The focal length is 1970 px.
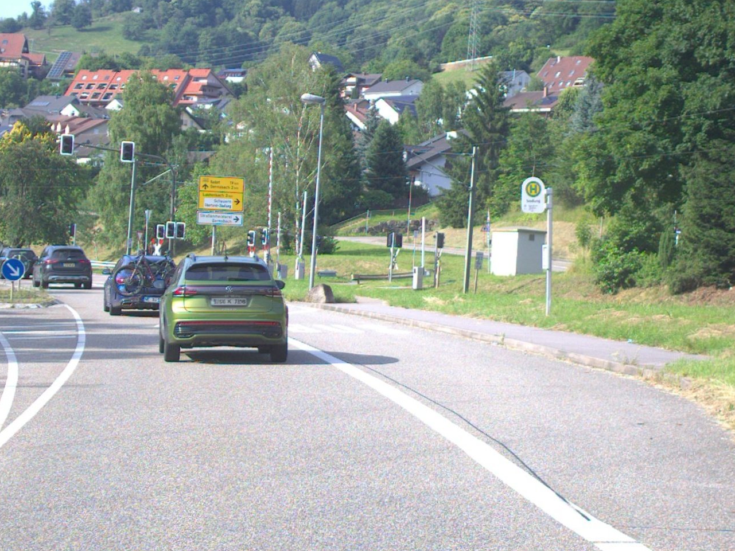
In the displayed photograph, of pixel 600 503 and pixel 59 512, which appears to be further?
pixel 600 503

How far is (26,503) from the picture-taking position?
12119mm

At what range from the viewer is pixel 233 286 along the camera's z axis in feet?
85.6

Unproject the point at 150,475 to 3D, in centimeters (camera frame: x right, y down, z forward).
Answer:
(-152, 139, 1366)

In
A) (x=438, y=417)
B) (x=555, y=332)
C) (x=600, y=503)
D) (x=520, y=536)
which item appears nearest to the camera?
(x=520, y=536)

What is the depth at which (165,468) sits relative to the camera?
14119 millimetres

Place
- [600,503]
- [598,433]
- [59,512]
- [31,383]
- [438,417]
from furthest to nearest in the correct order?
1. [31,383]
2. [438,417]
3. [598,433]
4. [600,503]
5. [59,512]

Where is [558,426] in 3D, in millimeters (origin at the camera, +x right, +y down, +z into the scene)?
(1751, 1375, 18059)

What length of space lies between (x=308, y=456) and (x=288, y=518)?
139 inches

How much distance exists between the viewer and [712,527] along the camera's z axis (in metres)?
11.4

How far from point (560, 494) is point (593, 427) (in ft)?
17.0

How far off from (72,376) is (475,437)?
331 inches

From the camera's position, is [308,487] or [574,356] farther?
[574,356]

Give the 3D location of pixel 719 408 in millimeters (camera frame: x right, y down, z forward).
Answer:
(3666, 1375, 20510)

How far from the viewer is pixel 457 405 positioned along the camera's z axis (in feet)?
65.9

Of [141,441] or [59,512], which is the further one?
[141,441]

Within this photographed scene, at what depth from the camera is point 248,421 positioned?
18.1 meters

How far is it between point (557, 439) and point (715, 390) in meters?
6.23

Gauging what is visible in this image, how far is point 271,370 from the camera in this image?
83.5ft

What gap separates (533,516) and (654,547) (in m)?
1.31

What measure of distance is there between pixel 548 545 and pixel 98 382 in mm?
12967

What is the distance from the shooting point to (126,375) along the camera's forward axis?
78.8ft

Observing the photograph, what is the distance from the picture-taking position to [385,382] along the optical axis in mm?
23461
